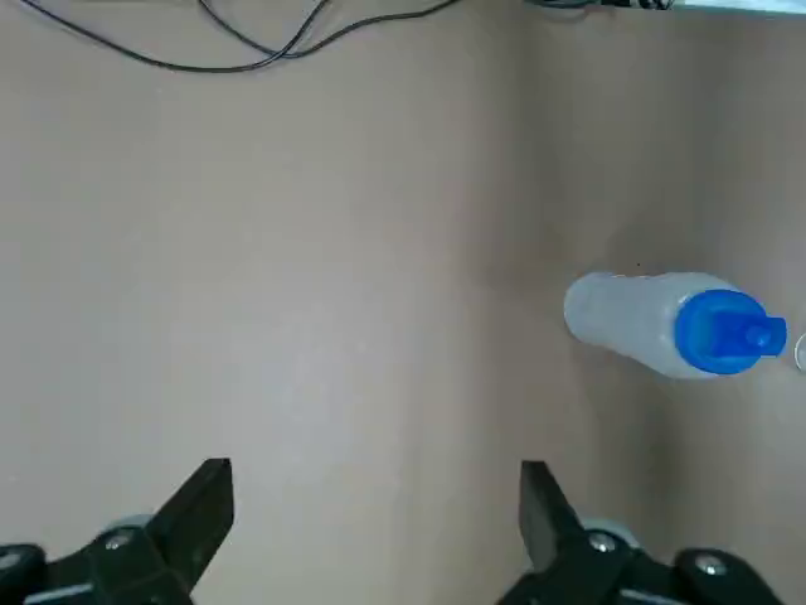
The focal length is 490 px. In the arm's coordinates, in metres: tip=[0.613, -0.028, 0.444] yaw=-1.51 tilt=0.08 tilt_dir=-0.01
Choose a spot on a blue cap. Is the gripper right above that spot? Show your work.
Blue cap: at (726, 333)
Spot straight below the gripper: (402, 333)
Error right in the image ≈ 0.233 m
Error up in the image ≈ 0.024 m
Image right, in the arm's axes = (cos(yaw), sin(yaw)) = (cos(-1.51), sin(-1.51)) = (0.061, -0.998)
Image up, in the arm's axes = (-sin(yaw), cos(yaw)) = (0.998, 0.061)
Move = error right · image right + error up · image up = 0.233 · (0.061, -0.998) + 0.024 · (0.998, 0.061) = (0.038, -0.231) m
Target = tip + move = (0.613, -0.028) + (0.038, -0.231) = (0.651, -0.259) m
Length of the move = √(0.038² + (-0.231)²) = 0.234 m
Lined up (within 0.02 m)? 0.234 ≥ 0.02, so no
